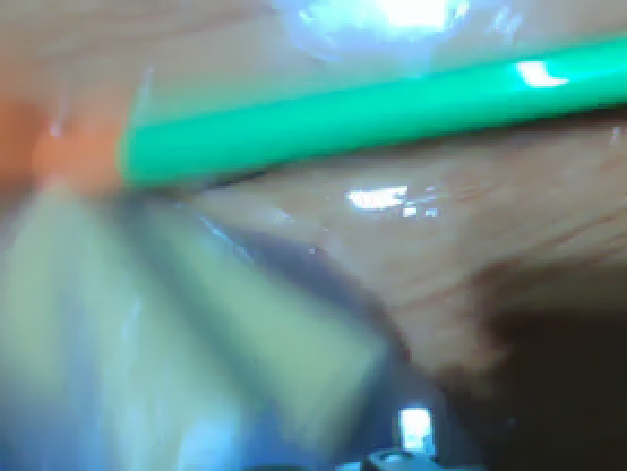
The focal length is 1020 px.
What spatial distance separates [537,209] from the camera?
1.242ft

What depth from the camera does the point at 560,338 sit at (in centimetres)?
38.4

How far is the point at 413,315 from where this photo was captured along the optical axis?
0.390 m

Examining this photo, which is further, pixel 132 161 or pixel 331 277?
pixel 331 277

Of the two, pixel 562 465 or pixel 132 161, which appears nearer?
pixel 132 161

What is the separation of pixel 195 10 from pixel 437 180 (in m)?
0.111

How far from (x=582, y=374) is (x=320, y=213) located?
117 mm

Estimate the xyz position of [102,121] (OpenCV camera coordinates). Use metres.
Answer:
(-0.080, -0.044, 0.393)

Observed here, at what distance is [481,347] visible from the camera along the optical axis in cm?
38.8

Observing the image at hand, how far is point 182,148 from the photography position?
0.352 m

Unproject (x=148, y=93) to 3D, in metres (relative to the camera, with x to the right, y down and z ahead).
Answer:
(-0.062, -0.054, 0.390)

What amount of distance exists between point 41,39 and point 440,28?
0.150m

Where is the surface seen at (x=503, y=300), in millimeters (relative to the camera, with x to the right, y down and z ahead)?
(72, 24, 385)

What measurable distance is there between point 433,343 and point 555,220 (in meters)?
0.066

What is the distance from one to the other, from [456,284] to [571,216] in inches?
1.98

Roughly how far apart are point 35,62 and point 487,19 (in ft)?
0.563

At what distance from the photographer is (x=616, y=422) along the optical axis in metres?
0.386

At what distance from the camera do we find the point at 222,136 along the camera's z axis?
1.132ft

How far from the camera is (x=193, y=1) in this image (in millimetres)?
384

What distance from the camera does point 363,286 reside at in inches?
15.37
